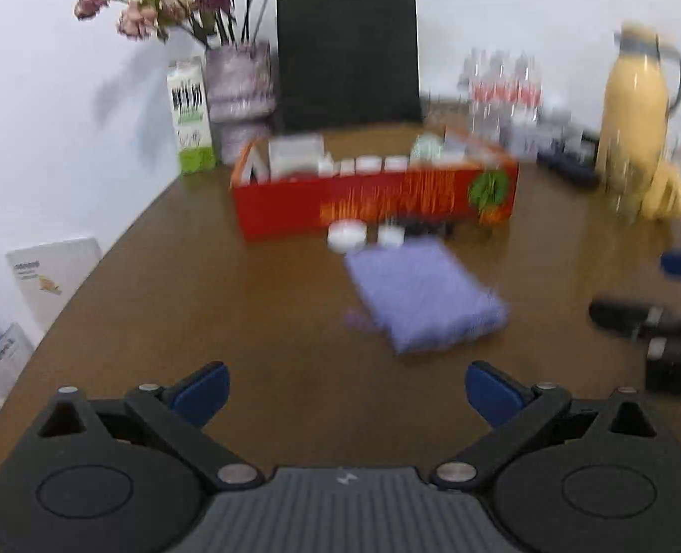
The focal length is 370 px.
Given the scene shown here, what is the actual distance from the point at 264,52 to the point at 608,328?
2.137ft

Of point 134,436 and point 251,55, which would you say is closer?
point 134,436

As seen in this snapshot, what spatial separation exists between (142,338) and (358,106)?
531 mm

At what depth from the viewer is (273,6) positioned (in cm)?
58.8

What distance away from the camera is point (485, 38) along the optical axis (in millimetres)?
631

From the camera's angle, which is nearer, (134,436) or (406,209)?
(134,436)

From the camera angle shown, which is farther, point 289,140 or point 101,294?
point 289,140

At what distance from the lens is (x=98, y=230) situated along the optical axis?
2.731 feet

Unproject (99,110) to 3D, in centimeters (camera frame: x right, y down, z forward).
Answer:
(-56.2, -38.2, 67.2)

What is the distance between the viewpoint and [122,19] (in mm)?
405

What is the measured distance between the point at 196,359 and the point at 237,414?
6.3cm

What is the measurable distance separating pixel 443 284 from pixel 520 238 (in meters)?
0.139

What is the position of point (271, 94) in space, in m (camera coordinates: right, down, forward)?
(-0.127, -0.331, 0.615)

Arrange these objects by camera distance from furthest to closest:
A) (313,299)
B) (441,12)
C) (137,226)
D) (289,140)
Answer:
1. (441,12)
2. (289,140)
3. (137,226)
4. (313,299)

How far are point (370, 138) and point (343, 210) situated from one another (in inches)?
9.25

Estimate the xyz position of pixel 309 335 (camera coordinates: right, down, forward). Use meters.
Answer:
(-0.022, 0.042, 0.267)

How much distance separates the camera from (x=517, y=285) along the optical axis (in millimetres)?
301

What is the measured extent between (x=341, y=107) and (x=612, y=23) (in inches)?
29.16

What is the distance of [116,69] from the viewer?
2.058 feet

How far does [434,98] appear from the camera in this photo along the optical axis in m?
0.613

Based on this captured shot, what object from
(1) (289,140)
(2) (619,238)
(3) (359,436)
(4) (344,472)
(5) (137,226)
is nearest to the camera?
(4) (344,472)

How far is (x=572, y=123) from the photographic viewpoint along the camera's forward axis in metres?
0.724

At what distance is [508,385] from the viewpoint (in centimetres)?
10.3
